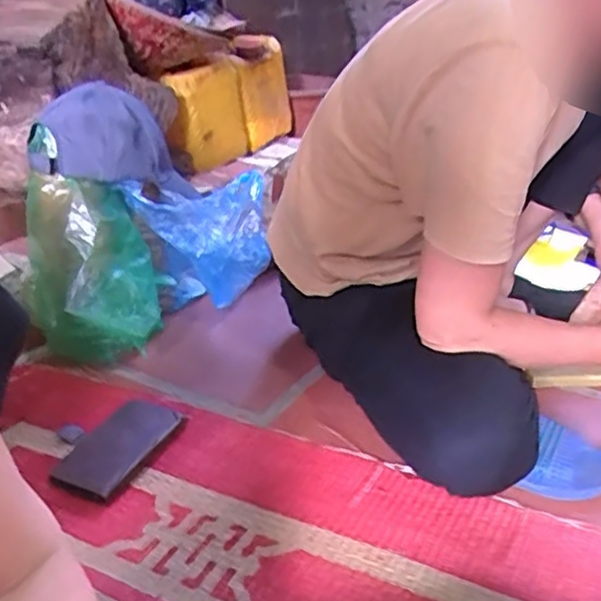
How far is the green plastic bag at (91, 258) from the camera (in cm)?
89.3
